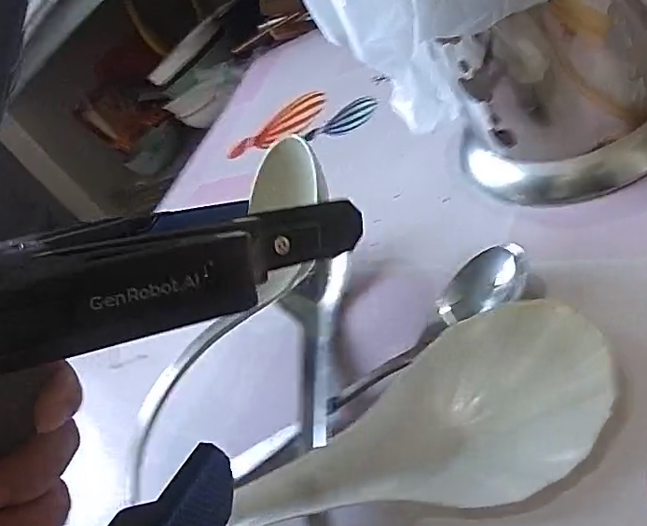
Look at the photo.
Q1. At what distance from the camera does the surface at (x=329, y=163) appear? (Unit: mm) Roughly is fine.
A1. 347 millimeters

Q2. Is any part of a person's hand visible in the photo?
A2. Yes, some fingers are visible at the lower left.

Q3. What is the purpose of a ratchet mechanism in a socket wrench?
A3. It allows the wrench to turn a fastener in one direction while the handle swings back freely in the other.

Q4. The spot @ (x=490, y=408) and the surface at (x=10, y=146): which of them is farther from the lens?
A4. the surface at (x=10, y=146)

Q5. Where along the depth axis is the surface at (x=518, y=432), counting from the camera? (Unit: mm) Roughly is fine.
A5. 160 millimeters

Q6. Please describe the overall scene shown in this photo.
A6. A hand holds a black gripper over a pale table on which several spoons and a large, off-white serving utensil are lying. A translucent plastic bag and a round, shiny metal object are at the upper right. Assorted items are visible in a darker area at the upper left.

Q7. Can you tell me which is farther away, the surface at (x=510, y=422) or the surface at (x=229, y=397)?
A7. the surface at (x=229, y=397)

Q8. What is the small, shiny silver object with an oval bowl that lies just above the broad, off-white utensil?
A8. A metal spoon

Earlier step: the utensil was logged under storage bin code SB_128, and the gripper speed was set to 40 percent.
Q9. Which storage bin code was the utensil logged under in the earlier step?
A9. SB_128

